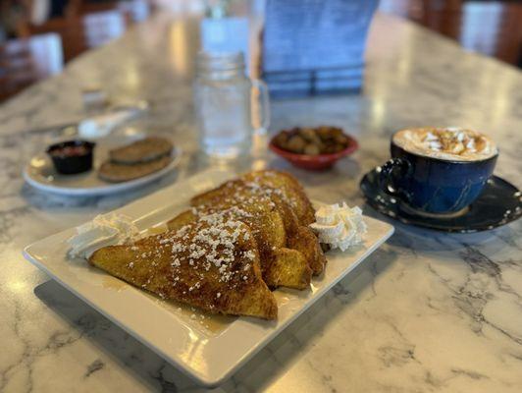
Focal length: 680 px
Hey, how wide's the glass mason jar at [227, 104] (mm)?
My estimate is 92 mm.

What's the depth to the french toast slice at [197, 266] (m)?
The french toast slice at [197, 266] sits about 0.555 m away.

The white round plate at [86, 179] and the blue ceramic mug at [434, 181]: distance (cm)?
That's roughly 38.7 cm.

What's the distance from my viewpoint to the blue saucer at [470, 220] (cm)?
65.9 cm from the camera.

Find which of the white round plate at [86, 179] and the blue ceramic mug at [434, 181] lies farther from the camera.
The white round plate is farther.

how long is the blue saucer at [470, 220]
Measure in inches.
Looks like 6.1 in.

